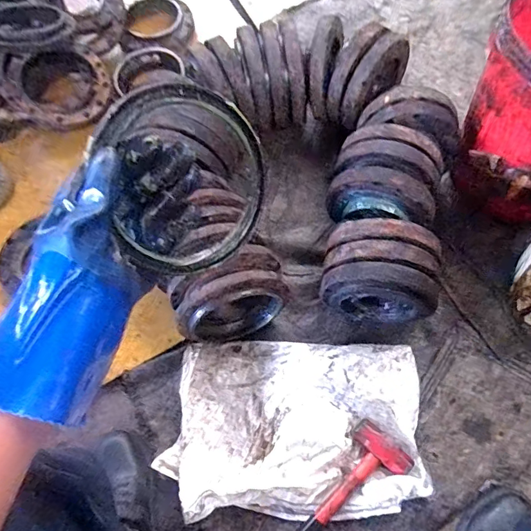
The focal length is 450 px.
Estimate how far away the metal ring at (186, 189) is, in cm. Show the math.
Opposite edges: (178, 77), (178, 275)
True size ≈ 17.1 cm
Size in the image = 275 - 77 = 198 px
Depth = focal length × true size / size in the image = 450 × 17.1 / 198 = 38.9 cm
